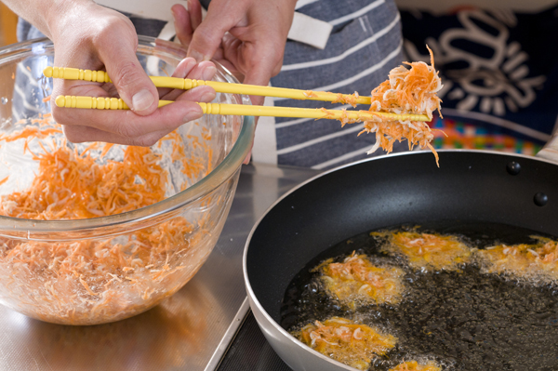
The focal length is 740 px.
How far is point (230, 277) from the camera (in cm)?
59.4
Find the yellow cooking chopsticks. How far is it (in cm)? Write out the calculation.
Location: (224, 89)
Opposite edges: (43, 72), (428, 120)
Span in pixels = sqrt((428 - 43)^2 + (120 - 72)^2) = 388 px
Real span ≈ 27.0 cm
Distance from the camera = focal length * real span / span in pixels = 740 * 27.0 / 388 = 51.5 cm
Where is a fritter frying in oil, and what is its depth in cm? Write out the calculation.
Location: (427, 249)
Opposite edges: (371, 234), (470, 257)
Span in pixels = sqrt((470 - 371)^2 + (257 - 234)^2) = 102 px
Real span ≈ 8.3 cm
Distance from the camera = focal length * real span / span in pixels = 740 * 8.3 / 102 = 60.2 cm
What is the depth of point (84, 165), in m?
0.623
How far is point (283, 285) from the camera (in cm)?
57.7
